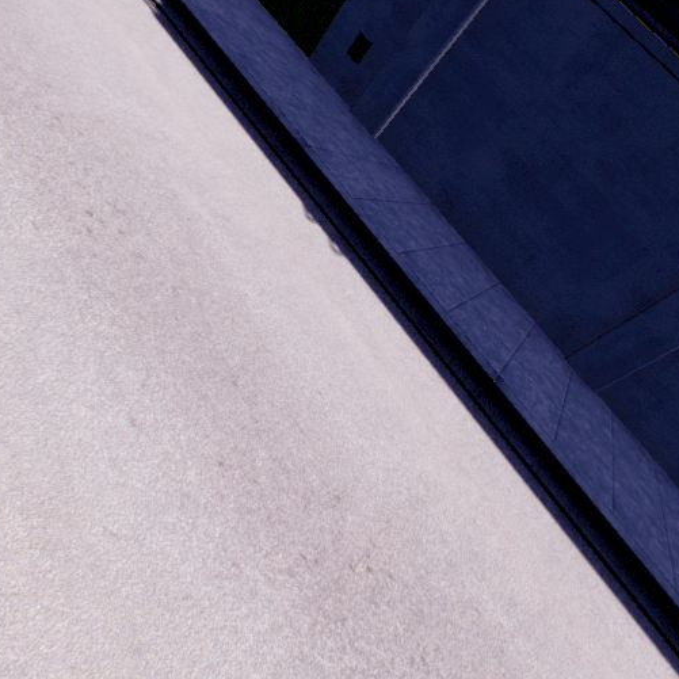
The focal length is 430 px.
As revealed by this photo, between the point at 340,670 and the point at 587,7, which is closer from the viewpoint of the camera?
the point at 340,670

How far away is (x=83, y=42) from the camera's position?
530 centimetres

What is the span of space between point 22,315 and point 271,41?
33.5 ft

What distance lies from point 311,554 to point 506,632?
2.17m

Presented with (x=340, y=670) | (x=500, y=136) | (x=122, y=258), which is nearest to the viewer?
(x=340, y=670)

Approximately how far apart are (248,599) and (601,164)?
994 centimetres

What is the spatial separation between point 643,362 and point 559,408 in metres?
2.94

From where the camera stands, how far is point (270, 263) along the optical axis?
5053 mm

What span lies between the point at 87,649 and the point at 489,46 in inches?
455

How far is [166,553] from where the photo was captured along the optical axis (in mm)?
2543

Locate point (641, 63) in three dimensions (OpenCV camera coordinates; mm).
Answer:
(5653, -5186, 8172)

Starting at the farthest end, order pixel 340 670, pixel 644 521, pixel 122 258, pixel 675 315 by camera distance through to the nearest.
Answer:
pixel 675 315 → pixel 644 521 → pixel 122 258 → pixel 340 670

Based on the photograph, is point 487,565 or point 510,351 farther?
point 510,351

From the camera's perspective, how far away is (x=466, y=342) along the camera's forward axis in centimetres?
669

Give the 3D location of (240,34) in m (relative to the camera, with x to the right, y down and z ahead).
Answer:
(-2.08, -6.38, 8.93)

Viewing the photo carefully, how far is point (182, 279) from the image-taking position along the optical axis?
396 cm

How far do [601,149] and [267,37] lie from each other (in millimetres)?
7906

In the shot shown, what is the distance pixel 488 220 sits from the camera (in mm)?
10177

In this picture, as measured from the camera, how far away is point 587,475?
667 centimetres

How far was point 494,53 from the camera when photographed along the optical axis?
933cm

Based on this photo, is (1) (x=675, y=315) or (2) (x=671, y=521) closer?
(2) (x=671, y=521)

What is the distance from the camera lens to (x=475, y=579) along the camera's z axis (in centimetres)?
412

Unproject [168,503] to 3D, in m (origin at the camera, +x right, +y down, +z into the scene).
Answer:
(-1.08, 1.03, 2.72)
